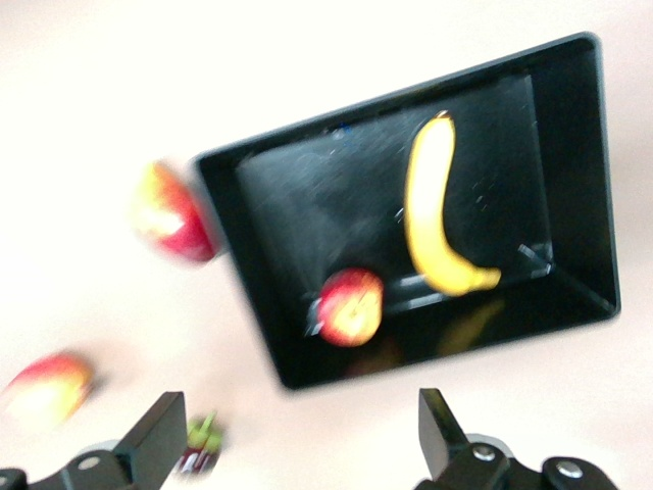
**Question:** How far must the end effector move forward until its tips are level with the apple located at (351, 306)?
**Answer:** About 9.1 in.

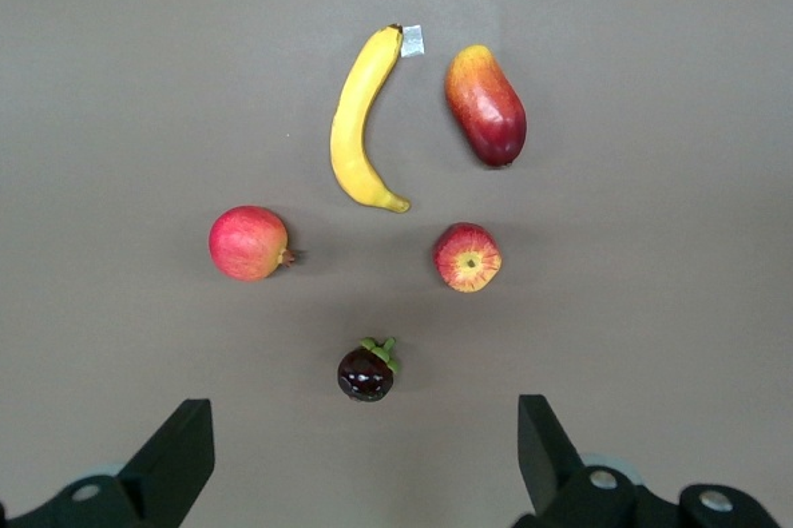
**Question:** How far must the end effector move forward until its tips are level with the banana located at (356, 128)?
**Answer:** About 14.4 in.

